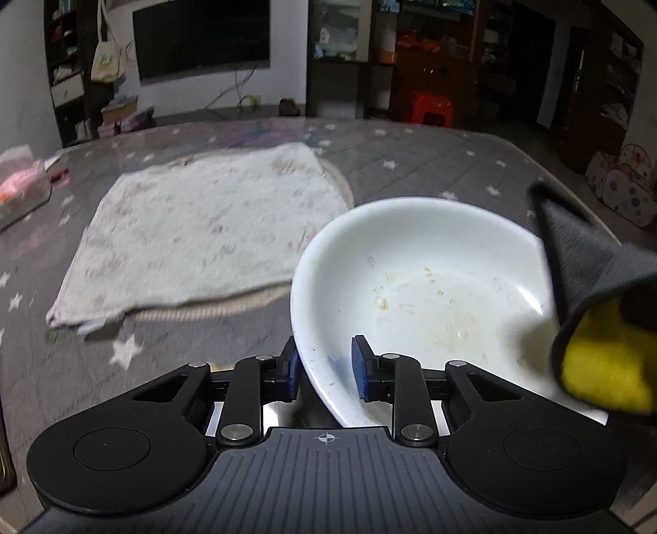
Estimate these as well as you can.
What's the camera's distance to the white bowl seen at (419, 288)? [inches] roughly 7.8 inches
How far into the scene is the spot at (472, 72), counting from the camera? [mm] roughly 1900 millimetres
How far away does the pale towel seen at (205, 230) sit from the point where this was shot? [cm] roughly 27.6 centimetres
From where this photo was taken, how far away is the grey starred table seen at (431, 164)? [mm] roughly 412 millimetres
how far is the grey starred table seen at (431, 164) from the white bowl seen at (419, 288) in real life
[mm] roughly 286 millimetres
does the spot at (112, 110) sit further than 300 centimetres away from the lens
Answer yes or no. no
